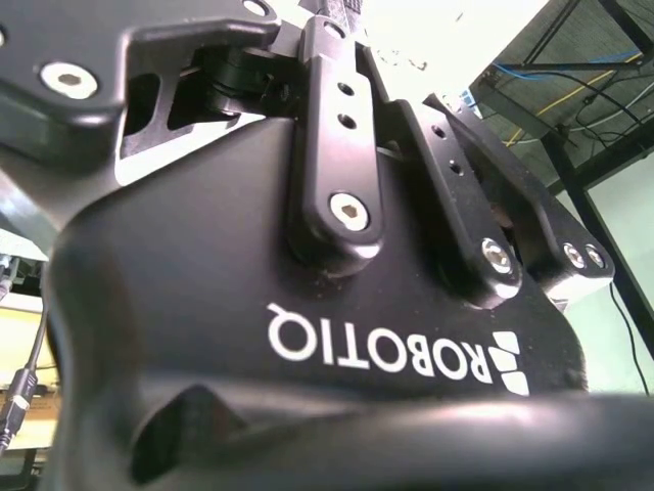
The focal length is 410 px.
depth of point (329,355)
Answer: Estimated at 0.065 metres.
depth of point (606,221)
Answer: Estimated at 1.305 metres.
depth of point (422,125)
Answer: Estimated at 0.108 metres.
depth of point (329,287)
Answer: Estimated at 0.073 metres.
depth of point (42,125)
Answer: Estimated at 0.065 metres.
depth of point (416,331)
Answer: Estimated at 0.076 metres.
